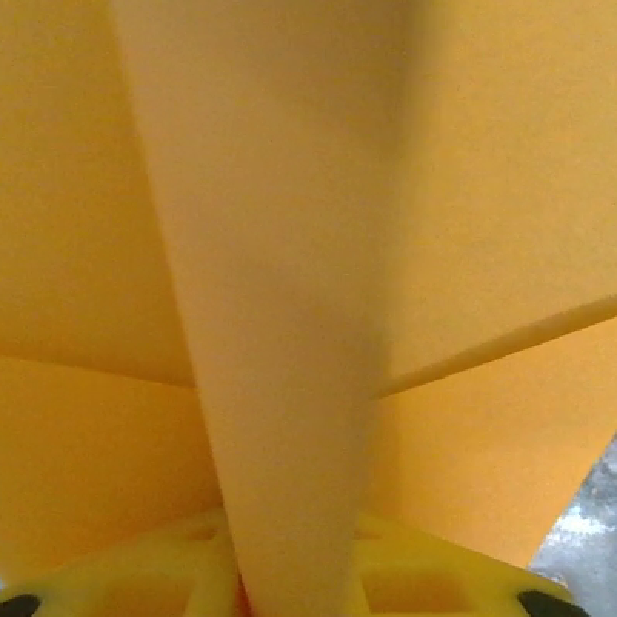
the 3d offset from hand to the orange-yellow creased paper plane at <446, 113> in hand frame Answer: right by 2.0 centimetres / up by 6.2 centimetres / forward by 0.6 centimetres
